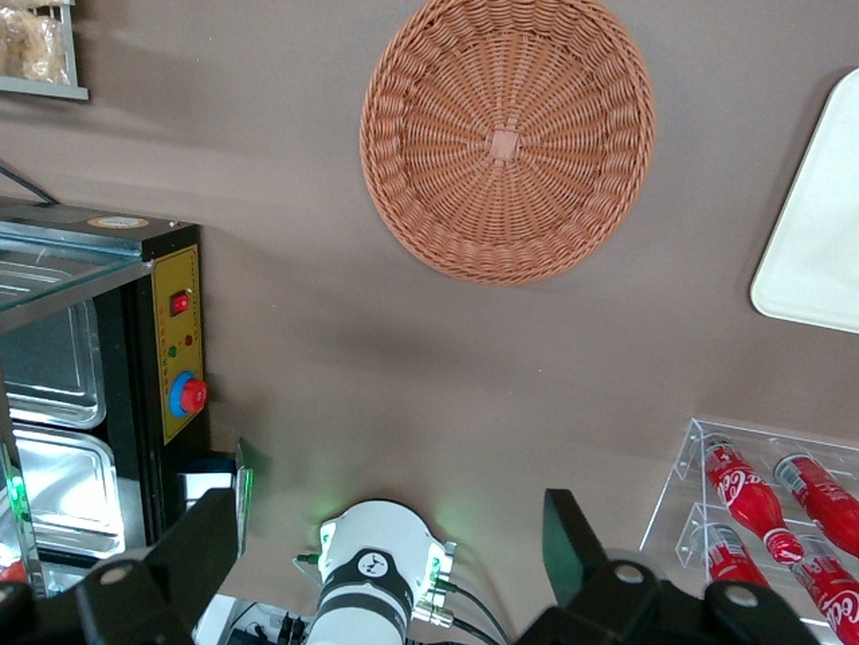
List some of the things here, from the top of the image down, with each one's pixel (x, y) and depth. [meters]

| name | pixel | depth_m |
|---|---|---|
| bread package | [35, 47] | 0.562 |
| round wicker basket | [503, 141] | 0.565 |
| white rectangular tray | [808, 272] | 0.588 |
| black toaster oven | [102, 337] | 0.562 |
| silver metal tray | [51, 364] | 0.614 |
| silver metal tray | [70, 479] | 0.667 |
| red cola bottle | [748, 499] | 0.560 |
| clear plastic bin | [687, 501] | 0.708 |
| red cola bottle | [828, 504] | 0.600 |
| red cola bottle | [728, 558] | 0.579 |

